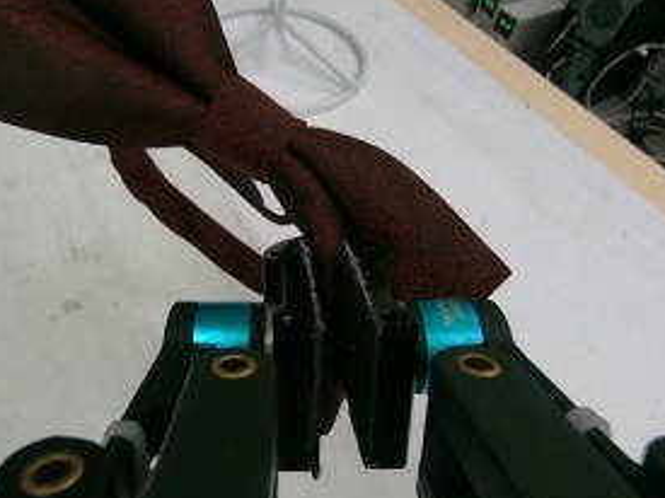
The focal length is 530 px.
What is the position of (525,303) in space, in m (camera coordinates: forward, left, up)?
(0.293, -0.102, -0.029)

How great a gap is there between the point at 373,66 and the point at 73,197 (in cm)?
24.2

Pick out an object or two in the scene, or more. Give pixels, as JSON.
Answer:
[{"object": "dark red fabric bow tie", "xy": [155, 71]}]

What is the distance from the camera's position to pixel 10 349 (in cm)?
22.5

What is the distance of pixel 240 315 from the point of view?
8.6cm

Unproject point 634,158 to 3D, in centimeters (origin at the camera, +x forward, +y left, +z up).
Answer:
(41.6, -22.0, 6.6)

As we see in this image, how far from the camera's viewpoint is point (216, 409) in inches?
2.35

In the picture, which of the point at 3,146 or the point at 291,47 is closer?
the point at 3,146

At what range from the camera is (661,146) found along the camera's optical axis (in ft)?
4.954

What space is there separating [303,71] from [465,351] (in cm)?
35.2

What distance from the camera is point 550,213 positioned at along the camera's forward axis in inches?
13.36

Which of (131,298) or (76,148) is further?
(76,148)

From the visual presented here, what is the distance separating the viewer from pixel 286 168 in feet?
0.329

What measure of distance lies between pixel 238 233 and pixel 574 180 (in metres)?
0.224

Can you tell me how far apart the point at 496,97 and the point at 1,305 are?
35.6 cm

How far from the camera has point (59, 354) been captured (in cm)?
22.8

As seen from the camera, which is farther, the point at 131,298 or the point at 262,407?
the point at 131,298

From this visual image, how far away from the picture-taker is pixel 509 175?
0.356 metres
